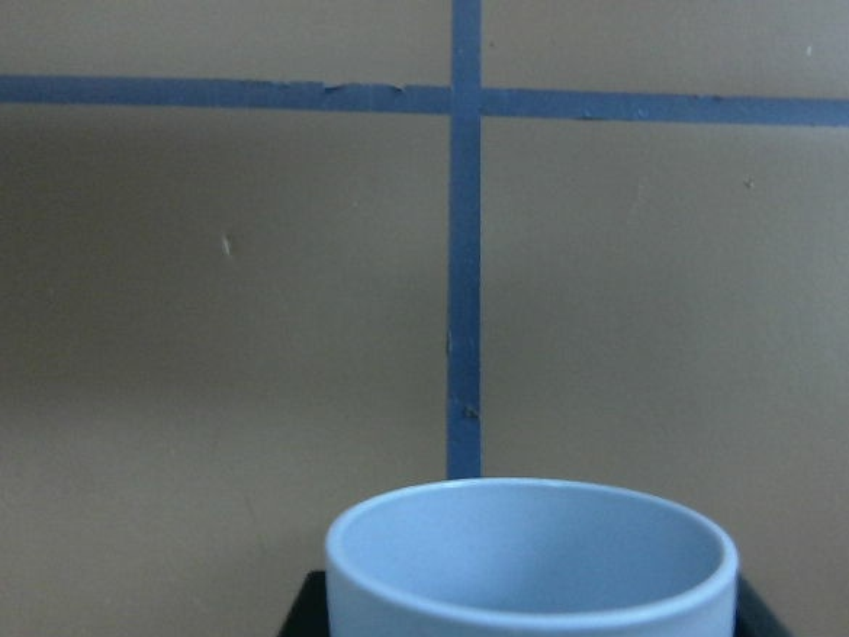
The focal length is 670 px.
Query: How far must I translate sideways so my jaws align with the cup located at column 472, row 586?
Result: 11 mm left.
